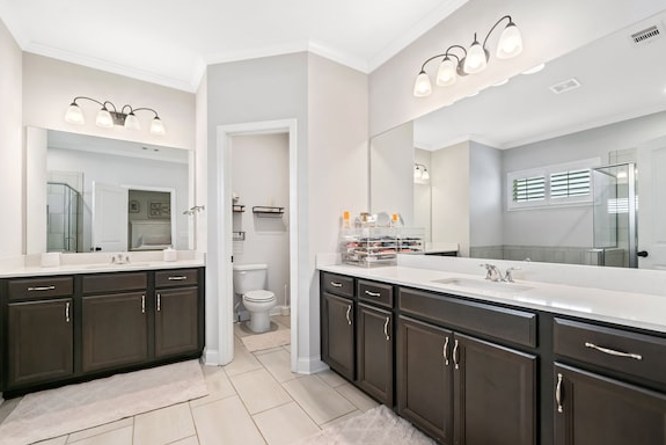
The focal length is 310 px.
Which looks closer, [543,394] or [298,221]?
[543,394]

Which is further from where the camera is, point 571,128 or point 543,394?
point 571,128

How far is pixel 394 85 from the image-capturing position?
270 centimetres

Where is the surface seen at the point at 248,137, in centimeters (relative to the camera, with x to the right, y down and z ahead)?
(-111, -112, 415)

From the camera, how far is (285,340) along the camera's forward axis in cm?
329

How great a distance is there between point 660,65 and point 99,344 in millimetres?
3850

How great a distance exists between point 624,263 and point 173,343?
3201mm

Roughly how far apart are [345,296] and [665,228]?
179cm

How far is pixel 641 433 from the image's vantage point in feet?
2.97

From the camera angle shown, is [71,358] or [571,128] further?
[71,358]

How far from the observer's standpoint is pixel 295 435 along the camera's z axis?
1.75 meters

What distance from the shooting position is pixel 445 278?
1.98 m

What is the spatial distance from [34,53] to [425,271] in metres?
3.72

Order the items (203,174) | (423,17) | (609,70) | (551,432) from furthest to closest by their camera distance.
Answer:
(203,174), (423,17), (609,70), (551,432)

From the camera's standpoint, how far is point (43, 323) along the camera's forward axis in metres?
2.29

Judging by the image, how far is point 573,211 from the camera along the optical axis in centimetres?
164

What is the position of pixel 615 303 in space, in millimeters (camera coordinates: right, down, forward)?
(1138, 325, 1171)

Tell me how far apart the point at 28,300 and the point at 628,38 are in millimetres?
3904

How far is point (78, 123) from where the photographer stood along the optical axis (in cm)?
289

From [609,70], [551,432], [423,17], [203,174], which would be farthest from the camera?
[203,174]

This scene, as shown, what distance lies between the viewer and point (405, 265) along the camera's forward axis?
260cm

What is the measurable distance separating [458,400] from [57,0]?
11.6ft

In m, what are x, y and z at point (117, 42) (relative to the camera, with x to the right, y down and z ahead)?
(-1.80, -1.51, 2.69)
